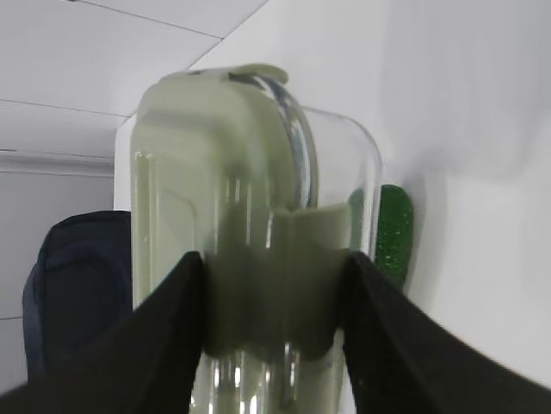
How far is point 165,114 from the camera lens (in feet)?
0.420

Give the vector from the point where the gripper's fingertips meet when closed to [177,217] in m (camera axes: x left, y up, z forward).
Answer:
(0.028, 0.018, 0.005)

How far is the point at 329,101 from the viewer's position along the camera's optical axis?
363 mm

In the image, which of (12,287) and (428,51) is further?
(12,287)

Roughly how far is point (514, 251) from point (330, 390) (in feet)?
0.553

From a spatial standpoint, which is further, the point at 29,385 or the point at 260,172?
the point at 260,172

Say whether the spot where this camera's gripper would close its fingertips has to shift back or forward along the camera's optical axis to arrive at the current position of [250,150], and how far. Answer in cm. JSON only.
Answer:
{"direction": "back", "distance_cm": 2.3}

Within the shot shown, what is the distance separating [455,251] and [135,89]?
1.955 ft

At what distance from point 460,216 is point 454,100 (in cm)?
7.2

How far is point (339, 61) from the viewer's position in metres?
0.354

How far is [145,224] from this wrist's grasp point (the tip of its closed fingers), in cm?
5.4

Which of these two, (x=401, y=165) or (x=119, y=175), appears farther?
(x=119, y=175)

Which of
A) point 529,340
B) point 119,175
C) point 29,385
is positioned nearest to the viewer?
point 29,385

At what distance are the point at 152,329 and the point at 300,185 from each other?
0.045 meters

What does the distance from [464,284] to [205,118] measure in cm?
20.9

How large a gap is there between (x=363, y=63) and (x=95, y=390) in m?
0.313

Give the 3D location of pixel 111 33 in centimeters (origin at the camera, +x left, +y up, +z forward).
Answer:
(20.3, 19.3, 52.1)

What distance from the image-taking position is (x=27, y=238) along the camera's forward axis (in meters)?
1.068

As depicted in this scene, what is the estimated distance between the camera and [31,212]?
3.531 ft

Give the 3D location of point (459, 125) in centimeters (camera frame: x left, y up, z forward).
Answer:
(-11.1, 4.0, 26.1)

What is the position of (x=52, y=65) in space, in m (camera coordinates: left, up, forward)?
(0.322, 0.180, 0.610)

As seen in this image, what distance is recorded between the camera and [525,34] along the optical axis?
9.06 inches

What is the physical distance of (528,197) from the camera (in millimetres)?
226

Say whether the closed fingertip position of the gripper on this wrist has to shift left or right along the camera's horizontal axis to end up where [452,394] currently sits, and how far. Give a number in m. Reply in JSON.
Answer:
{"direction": "right", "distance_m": 0.025}

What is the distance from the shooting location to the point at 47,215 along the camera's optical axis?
1092 mm

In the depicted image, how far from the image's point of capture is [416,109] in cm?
28.8

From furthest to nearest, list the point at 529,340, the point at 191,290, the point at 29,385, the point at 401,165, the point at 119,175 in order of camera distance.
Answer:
1. the point at 119,175
2. the point at 401,165
3. the point at 529,340
4. the point at 191,290
5. the point at 29,385
